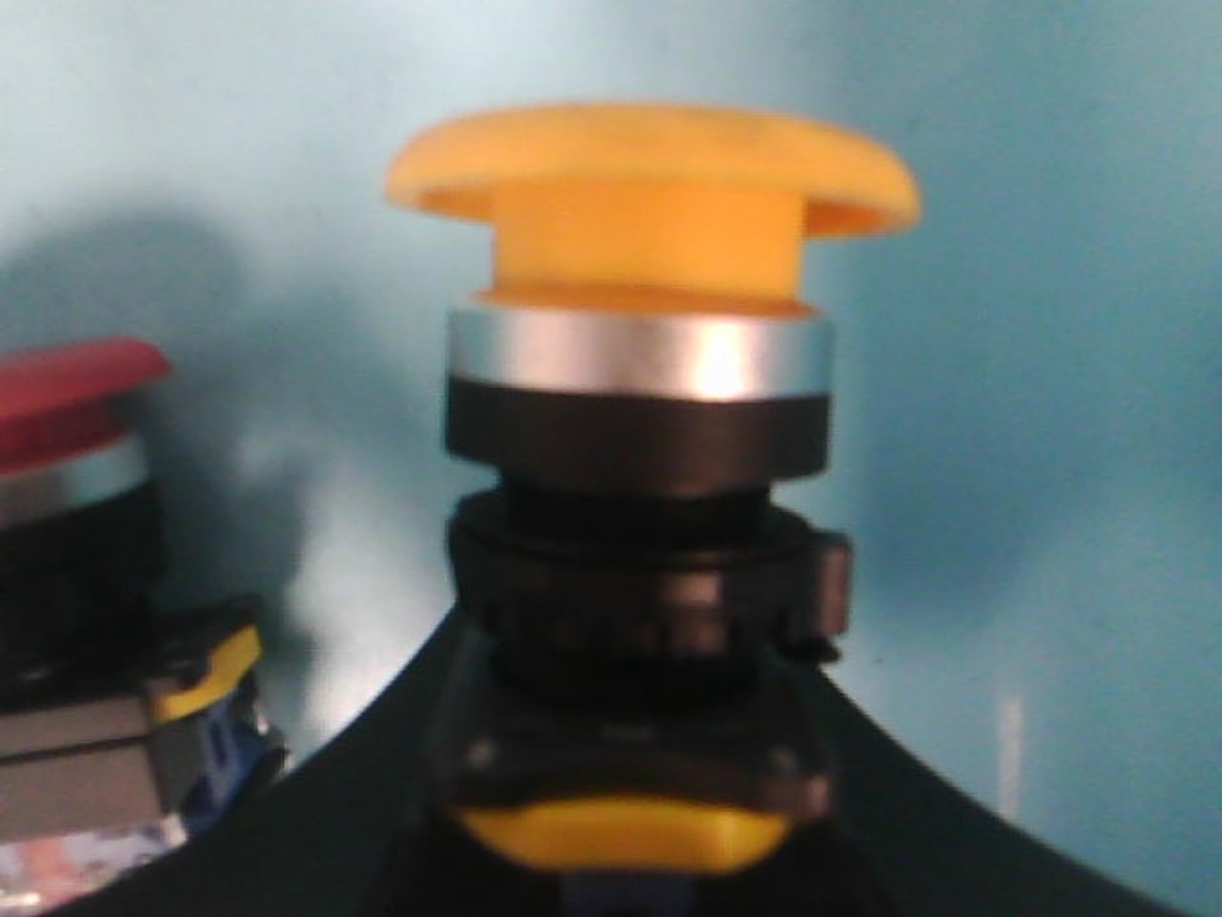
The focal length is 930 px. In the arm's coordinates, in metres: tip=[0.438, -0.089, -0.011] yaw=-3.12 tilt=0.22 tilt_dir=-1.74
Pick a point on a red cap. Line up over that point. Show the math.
Red cap: at (58, 390)
Where the gripper would land: (623, 692)
Offset right in the picture ≈ -0.071 m
Offset up in the picture ≈ 0.039 m
Picture right, in the arm's axes = (cos(yaw), sin(yaw)) = (cos(-3.12), sin(-3.12)) = (-1.000, -0.022)
Picture up, in the arm's axes = (-sin(yaw), cos(yaw)) = (0.022, -1.000)
Move = offset right × picture right + offset up × picture up = -0.071 × (-1.000, -0.022) + 0.039 × (0.022, -1.000) = (0.072, -0.037) m
Goal = tip + move = (0.438, -0.089) + (0.072, -0.037) = (0.510, -0.126) m
Length of the move = √(0.072² + (-0.037)²) = 0.081 m
Lined up before the move (within 0.02 m)? 0.081 ≥ 0.02, so no
